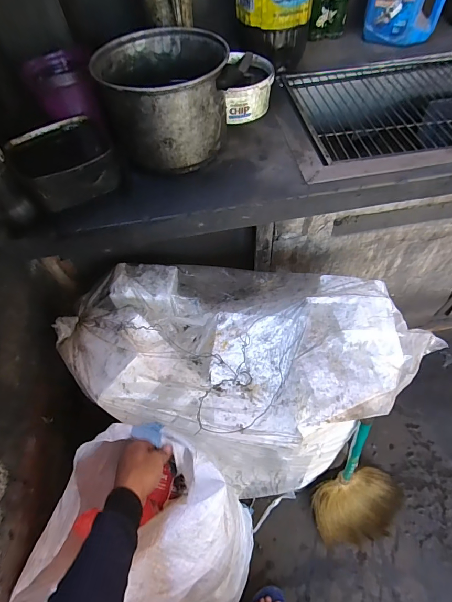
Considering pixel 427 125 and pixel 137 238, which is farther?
pixel 427 125

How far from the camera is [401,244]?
0.952 meters

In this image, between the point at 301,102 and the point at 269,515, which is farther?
the point at 269,515

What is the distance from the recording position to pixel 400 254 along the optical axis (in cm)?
99.8

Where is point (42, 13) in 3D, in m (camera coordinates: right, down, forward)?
(-0.418, -0.656, 0.777)

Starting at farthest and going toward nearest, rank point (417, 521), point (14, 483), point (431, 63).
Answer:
1. point (417, 521)
2. point (431, 63)
3. point (14, 483)

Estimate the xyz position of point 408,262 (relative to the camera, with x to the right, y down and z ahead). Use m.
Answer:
(0.557, -0.119, 1.041)

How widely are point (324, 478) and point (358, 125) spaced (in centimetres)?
107.3

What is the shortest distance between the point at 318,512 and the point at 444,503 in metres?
0.450

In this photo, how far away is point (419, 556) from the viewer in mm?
1109

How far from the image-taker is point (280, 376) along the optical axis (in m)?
0.646

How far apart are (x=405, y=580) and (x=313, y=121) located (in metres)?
1.398

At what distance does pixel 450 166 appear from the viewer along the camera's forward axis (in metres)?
0.689

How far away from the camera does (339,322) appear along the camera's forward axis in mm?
657

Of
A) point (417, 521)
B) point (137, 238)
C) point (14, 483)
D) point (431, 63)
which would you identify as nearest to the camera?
point (14, 483)

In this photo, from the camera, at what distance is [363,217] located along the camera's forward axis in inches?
35.78

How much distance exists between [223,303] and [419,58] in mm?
941

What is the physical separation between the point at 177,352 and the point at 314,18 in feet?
3.544

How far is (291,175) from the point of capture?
72.4 cm

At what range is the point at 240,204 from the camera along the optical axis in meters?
0.684

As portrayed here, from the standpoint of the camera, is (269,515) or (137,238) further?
(269,515)

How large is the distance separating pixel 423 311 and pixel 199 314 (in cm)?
100.5

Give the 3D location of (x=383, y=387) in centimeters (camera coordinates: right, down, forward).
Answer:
(26.8, 14.8, 57.9)
